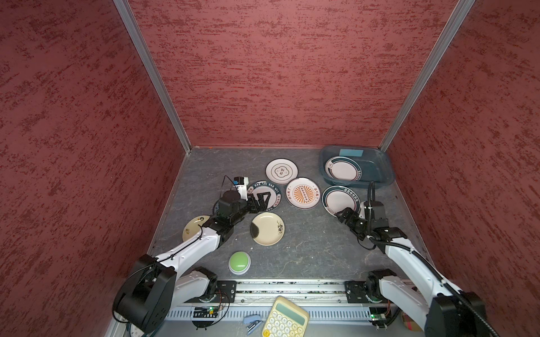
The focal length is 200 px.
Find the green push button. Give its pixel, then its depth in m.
(239, 262), 0.801 m
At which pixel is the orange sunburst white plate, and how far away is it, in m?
(301, 192), 1.036 m
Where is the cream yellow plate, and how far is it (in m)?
(272, 227), 0.917 m
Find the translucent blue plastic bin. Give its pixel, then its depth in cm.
(378, 171), 113.7 cm
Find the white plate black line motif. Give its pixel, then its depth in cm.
(281, 170), 112.6 cm
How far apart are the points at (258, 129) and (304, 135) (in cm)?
27.3
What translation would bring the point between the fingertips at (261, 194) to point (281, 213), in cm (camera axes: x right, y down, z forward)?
8.6, 10.7, 11.8
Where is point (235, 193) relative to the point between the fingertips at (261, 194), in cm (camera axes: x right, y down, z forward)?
-7.2, -2.7, -17.2
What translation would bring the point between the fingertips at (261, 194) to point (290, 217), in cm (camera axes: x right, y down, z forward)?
12.9, 12.3, 10.7
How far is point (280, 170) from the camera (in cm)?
112.6
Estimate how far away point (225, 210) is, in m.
0.641
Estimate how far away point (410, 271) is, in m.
0.514
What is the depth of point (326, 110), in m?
1.081
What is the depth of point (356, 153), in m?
1.170
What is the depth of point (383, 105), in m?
1.065
